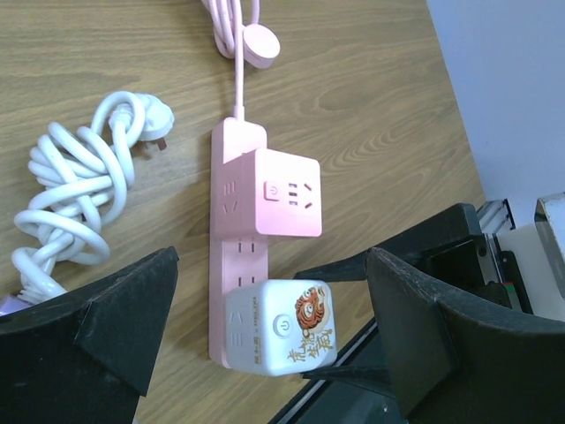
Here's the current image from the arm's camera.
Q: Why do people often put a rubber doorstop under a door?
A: To keep it from moving
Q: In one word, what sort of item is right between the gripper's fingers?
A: Adapter
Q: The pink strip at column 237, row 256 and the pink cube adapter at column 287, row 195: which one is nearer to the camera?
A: pink cube adapter
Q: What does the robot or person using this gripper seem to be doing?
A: It seems to be plugging a cube adapter into a power strip or removing it.
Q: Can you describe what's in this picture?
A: A dark gripper is over a wooden surface with a pink power strip that has two cube-shaped adapters on it, next to a bundled white cord with a plug.
